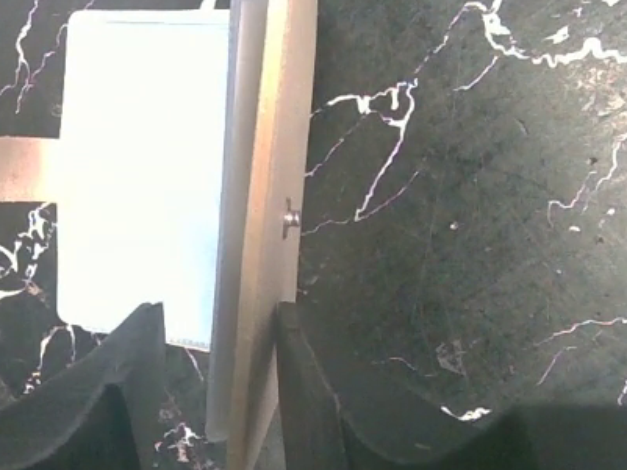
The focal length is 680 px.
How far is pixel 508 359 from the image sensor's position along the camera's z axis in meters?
0.19

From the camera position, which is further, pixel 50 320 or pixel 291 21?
pixel 50 320

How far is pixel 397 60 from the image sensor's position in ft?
0.62

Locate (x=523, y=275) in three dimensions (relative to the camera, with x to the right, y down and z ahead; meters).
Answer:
(0.054, 0.011, 0.186)

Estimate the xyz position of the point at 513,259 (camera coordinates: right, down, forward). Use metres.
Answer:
(0.052, 0.007, 0.186)

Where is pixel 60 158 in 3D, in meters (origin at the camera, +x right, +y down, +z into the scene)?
(-0.086, -0.026, 0.220)

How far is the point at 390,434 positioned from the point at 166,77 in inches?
6.27

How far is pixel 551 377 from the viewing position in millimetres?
187

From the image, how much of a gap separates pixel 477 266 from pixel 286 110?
86 millimetres

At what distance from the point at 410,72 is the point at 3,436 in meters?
0.14

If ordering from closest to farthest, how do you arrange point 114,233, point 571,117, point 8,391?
1. point 571,117
2. point 114,233
3. point 8,391

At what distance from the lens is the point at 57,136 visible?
221 millimetres

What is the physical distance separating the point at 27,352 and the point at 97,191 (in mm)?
67

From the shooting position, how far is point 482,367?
0.19 m

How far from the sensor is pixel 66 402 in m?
0.09

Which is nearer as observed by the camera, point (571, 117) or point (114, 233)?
point (571, 117)

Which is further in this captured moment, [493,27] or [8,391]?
[8,391]

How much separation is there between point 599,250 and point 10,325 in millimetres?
192

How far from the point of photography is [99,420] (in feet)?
0.29

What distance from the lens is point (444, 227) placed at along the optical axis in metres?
0.19

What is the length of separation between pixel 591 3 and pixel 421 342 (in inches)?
3.83

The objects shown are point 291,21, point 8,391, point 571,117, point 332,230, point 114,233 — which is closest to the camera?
point 291,21

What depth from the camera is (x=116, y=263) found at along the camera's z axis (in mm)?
220
